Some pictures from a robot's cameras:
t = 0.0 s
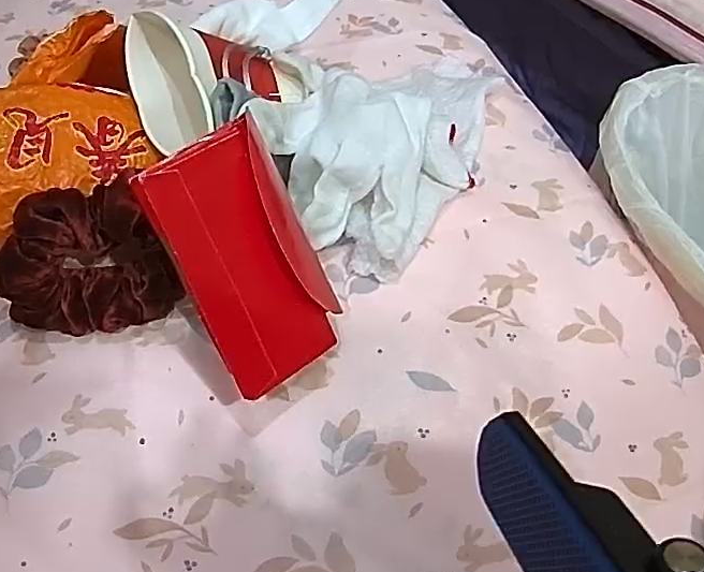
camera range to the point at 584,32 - 666 mm
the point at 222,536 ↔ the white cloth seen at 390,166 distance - 176 mm
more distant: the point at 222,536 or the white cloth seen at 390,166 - The white cloth seen at 390,166
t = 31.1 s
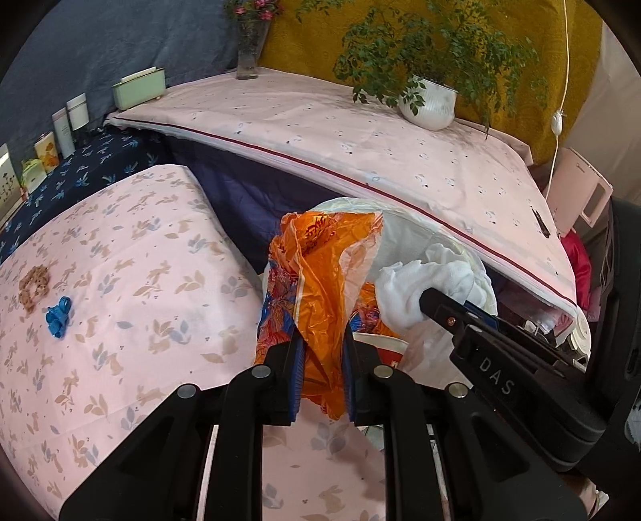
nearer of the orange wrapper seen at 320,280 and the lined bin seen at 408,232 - The orange wrapper
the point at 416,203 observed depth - 303 mm
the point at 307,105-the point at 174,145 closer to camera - The point at 307,105
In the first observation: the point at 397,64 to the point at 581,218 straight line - 165 mm
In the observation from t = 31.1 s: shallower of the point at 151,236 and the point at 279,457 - The point at 279,457
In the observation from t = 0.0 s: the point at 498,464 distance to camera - 112 mm
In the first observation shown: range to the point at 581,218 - 336 mm
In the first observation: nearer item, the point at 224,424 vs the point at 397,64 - The point at 224,424
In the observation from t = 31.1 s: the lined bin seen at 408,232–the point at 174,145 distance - 729 mm
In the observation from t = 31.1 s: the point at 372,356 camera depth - 89 mm
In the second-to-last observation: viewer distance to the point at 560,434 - 260 mm
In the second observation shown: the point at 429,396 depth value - 69 mm
